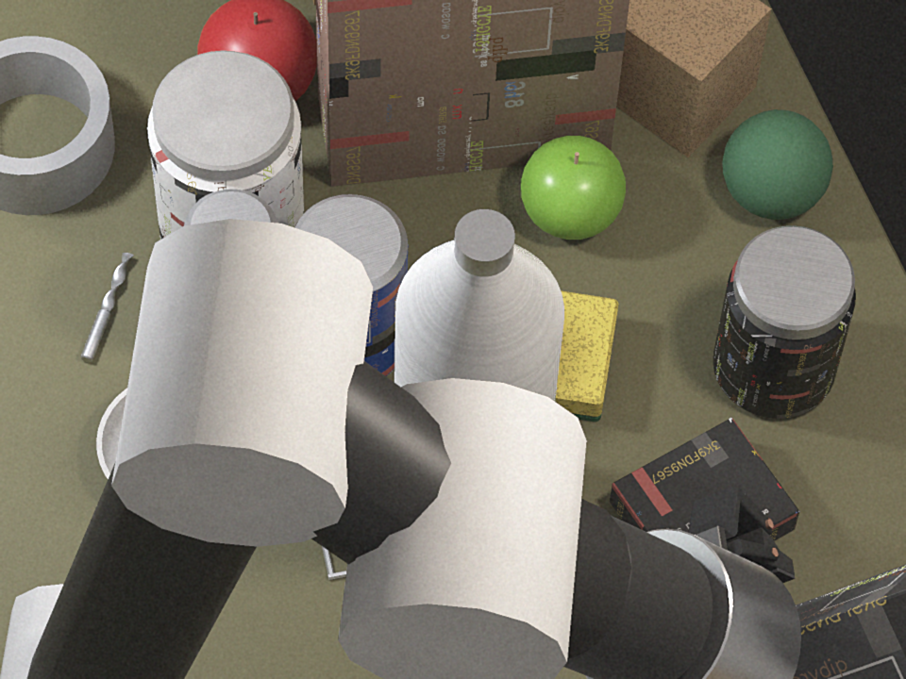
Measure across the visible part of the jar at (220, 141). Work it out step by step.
Real size ≈ 8.6 cm
Edge pixels: (150, 148), (300, 135)
Size in pixels = √((300 − 150)² + (148 − 135)²) = 151 px
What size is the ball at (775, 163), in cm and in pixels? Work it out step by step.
Real size ≈ 6.5 cm
Edge pixels: (738, 126), (815, 203)
Size in pixels = √((815 − 738)² + (203 − 126)²) = 109 px
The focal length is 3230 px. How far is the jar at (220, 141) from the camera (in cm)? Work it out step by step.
Depth = focal length × real size / size in pixels = 3230 × 8.6 / 151 = 184.0 cm
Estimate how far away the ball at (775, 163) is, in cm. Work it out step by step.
Depth = focal length × real size / size in pixels = 3230 × 6.5 / 109 = 192.6 cm
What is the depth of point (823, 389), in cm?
189.7
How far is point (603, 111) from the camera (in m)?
1.949
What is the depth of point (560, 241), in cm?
196.7
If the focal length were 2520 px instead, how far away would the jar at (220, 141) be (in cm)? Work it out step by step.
Depth = focal length × real size / size in pixels = 2520 × 8.6 / 151 = 143.5 cm
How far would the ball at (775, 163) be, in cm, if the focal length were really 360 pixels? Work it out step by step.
Depth = focal length × real size / size in pixels = 360 × 6.5 / 109 = 21.5 cm
